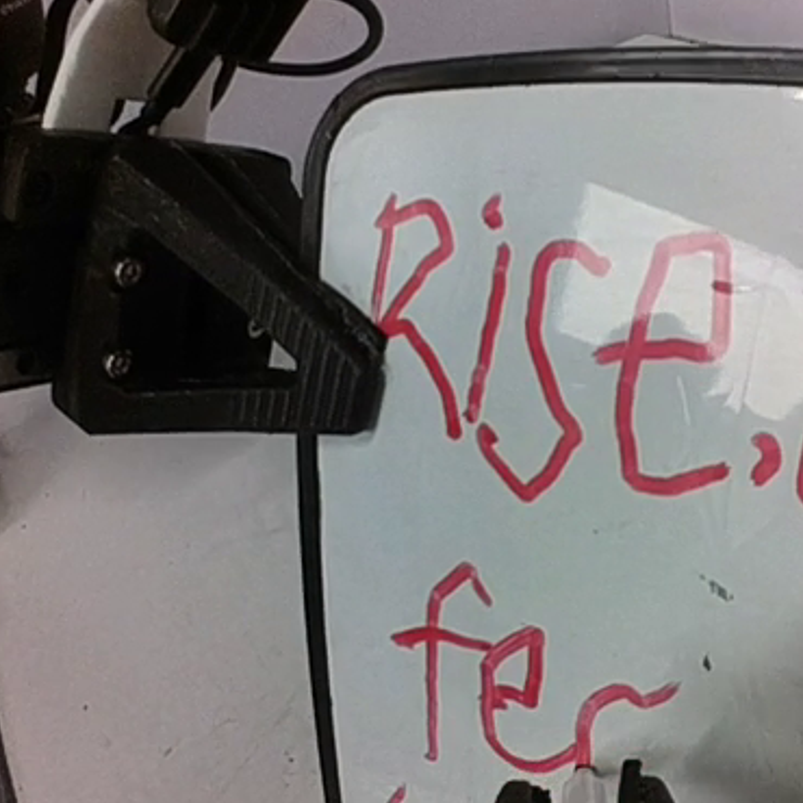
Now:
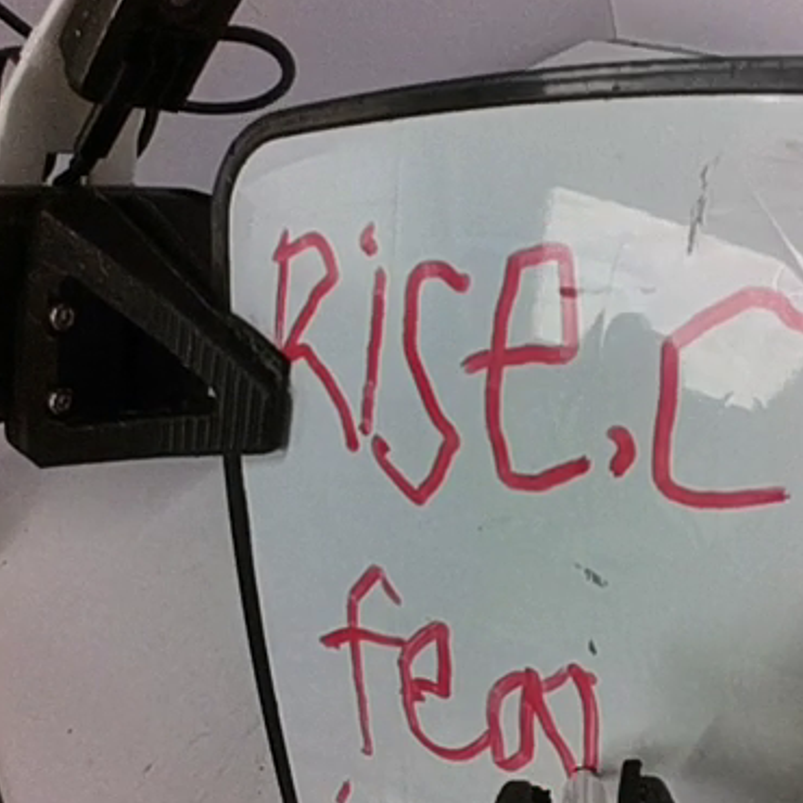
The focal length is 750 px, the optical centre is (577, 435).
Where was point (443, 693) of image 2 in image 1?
[529, 702]
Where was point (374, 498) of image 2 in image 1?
[474, 490]
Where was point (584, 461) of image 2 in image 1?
[723, 467]
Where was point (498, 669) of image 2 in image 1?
[596, 681]
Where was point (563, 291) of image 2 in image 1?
[716, 286]
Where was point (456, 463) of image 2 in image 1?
[575, 460]
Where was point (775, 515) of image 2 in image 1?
out of view
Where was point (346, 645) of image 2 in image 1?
[421, 645]
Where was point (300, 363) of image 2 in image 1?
[399, 340]
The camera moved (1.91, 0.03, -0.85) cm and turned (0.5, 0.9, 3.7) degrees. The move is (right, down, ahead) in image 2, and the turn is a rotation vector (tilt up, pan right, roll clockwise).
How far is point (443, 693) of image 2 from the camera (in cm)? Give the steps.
In image 1: (529, 702)
Lens distortion: too large to triangulate
Depth by eye ~ 14.4 cm
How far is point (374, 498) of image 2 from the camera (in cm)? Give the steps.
In image 1: (474, 490)
Lens distortion: small
With the camera's turn undone = (474, 490) rotated by (-0.5, -0.9, -3.7) degrees = (466, 504)
Disparity in x = 466 - 374 = 92 px
Pixels from centre = 466 - 577 = -111 px
Depth = (focal length * move right - pixels from centre * move ahead) / disparity = (750 * 1.91 - (-111) * (-0.85)) / 92 = (1432.5 - 94.35) / 92 = 1338.15 / 92 = 14.5 cm
